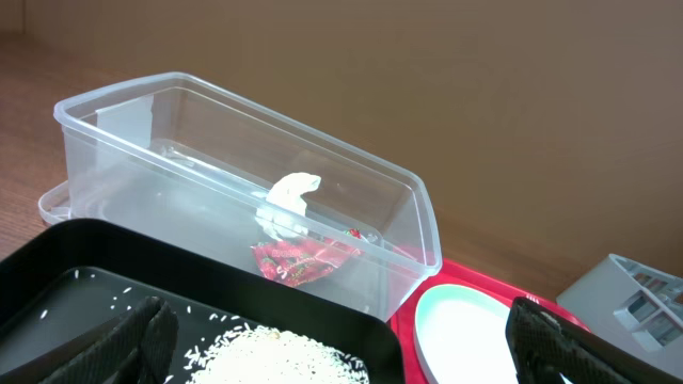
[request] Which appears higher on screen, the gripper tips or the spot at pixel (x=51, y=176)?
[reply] the spot at pixel (x=51, y=176)
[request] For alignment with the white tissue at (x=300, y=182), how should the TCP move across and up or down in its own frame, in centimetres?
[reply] left: 4.6, down: 8.5
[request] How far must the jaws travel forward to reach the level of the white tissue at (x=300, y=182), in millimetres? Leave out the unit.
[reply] 276
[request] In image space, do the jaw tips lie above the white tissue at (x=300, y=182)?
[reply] no
